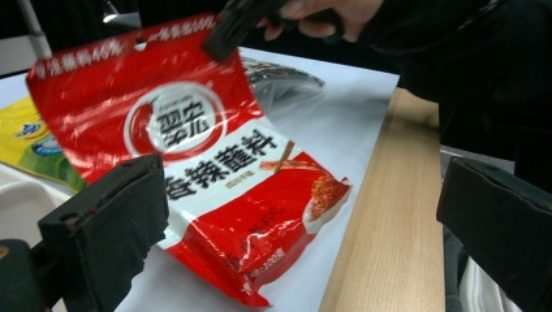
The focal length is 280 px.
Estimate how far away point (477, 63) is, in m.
0.292
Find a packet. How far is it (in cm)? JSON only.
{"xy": [133, 100], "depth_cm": 21.9}
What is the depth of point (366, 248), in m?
0.219
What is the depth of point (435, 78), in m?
0.315
